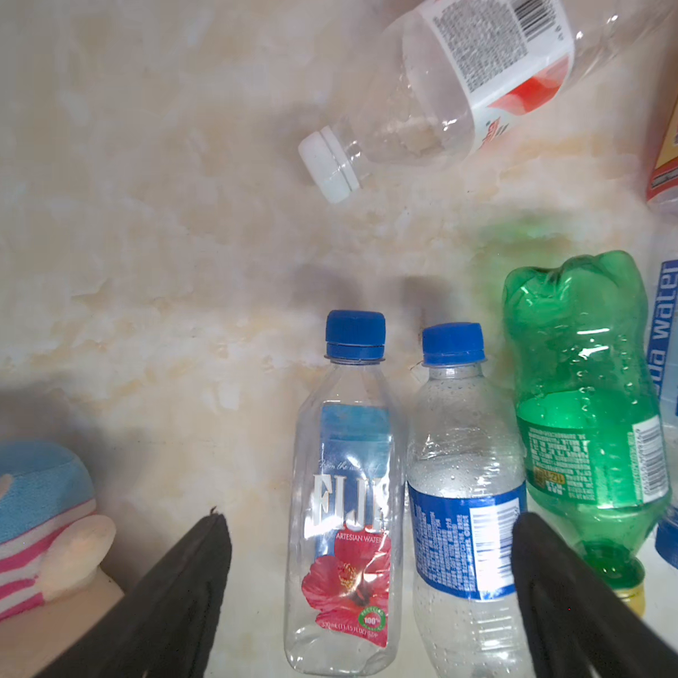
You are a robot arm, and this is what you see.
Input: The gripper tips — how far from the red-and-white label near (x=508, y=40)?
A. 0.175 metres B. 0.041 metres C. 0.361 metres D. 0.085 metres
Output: A
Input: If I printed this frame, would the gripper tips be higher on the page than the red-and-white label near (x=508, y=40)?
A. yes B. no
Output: B
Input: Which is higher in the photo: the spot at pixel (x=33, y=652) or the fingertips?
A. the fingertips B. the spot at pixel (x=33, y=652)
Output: A
